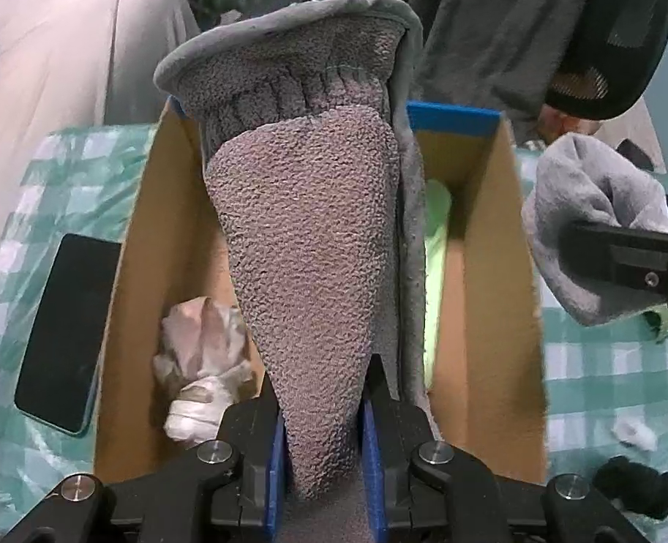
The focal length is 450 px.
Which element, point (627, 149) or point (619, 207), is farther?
point (627, 149)

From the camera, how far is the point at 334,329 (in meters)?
0.093

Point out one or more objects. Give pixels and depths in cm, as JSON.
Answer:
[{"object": "white scrap", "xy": [638, 434], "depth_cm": 29.7}, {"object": "bed", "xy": [67, 64], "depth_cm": 73.7}, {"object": "black phone", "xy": [67, 328], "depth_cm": 31.7}, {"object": "large grey fleece glove", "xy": [309, 225], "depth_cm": 9.6}, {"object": "crumpled whitish cloth", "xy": [199, 350], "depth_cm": 28.2}, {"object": "open cardboard box", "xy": [513, 284], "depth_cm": 25.4}]

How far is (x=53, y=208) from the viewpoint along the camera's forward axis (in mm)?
357

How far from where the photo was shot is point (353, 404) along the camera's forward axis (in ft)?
0.304

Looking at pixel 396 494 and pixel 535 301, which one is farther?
pixel 535 301

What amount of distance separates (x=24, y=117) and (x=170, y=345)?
2.387ft

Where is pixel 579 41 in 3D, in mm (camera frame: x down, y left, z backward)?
(-329, -362, -521)

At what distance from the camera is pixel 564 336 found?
1.110 feet

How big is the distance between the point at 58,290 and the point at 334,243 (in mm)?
327

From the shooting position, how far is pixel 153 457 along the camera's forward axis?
0.263m

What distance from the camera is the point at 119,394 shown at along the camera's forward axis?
0.742ft

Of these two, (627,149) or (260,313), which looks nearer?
(260,313)

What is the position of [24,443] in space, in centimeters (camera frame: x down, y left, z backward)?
(14.4, 25.0, -28.4)

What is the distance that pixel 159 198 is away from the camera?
27.5 cm

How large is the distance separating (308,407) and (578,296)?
0.342 feet

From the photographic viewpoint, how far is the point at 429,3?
0.587 m

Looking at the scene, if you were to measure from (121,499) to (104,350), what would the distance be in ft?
0.536
